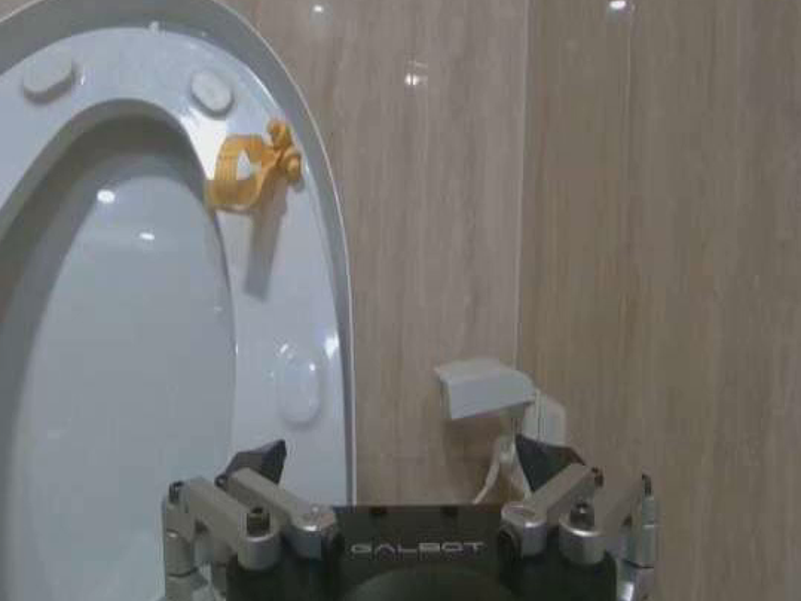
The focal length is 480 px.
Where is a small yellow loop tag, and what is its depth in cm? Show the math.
Pixel: (229, 194)
Opposite edges: (205, 188), (294, 147)
Span in the image = √((294 - 205)² + (188 - 147)²) = 98 px
Physical span ≈ 7.1 cm
Distance = focal length · physical span / span in the image = 480 · 7.1 / 98 = 34.8 cm
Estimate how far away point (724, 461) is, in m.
0.408
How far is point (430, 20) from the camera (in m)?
0.728
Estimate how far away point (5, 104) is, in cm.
38.0
